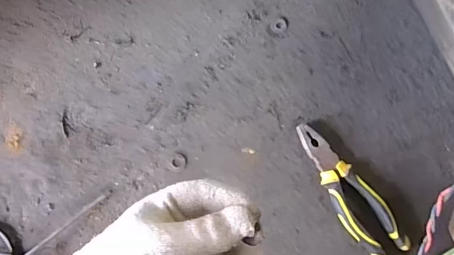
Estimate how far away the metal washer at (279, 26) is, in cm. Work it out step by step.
Edge pixels: (270, 26), (288, 26)
Physical size ≈ 2.6 cm
Size in the image = 288 − 270 = 18 px
Focal length ≈ 400 px
Depth = focal length × physical size ÷ size in the image = 400 × 2.6 ÷ 18 = 57.8 cm
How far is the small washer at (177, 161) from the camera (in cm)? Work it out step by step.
Edge pixels: (168, 161), (187, 161)
Physical size ≈ 2.7 cm
Size in the image = 187 − 168 = 19 px
Depth = focal length × physical size ÷ size in the image = 400 × 2.7 ÷ 19 = 56.8 cm
